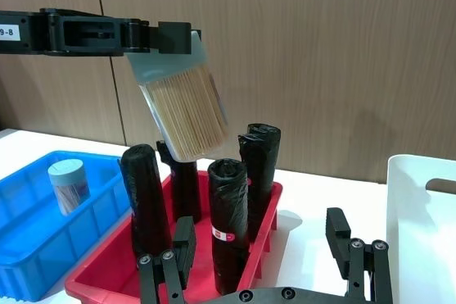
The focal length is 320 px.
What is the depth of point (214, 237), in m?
0.35
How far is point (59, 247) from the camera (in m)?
0.40
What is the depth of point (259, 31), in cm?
57.3
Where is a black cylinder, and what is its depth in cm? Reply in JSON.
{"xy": [228, 175], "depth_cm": 33.4}
